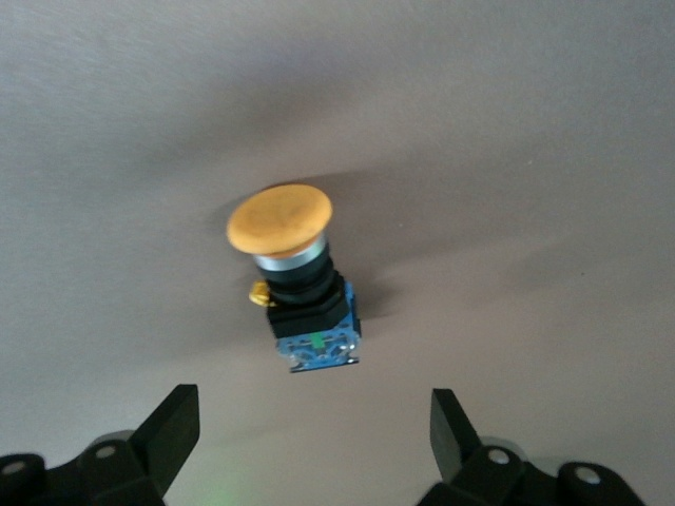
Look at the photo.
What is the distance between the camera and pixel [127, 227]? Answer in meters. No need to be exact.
Around 0.17 meters.

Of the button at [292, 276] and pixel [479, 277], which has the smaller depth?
The button at [292, 276] sits closer.

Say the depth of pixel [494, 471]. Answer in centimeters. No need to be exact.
I'd say 10 centimeters.

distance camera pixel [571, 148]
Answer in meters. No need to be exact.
It's 0.16 meters away.

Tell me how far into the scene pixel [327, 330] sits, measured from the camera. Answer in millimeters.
The depth is 172 millimeters.

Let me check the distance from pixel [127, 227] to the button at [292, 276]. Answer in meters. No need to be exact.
Roughly 0.08 meters in a straight line.

